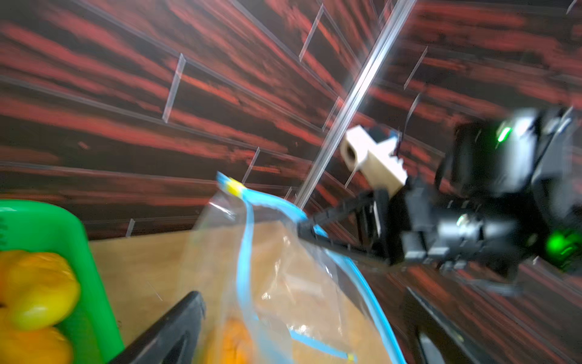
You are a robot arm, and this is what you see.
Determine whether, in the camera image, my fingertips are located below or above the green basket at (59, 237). below
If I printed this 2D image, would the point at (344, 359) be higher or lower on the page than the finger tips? lower
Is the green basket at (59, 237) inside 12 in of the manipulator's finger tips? no
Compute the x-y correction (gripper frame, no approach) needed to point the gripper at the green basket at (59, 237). left: 13.5 in, then down: 4.2 in
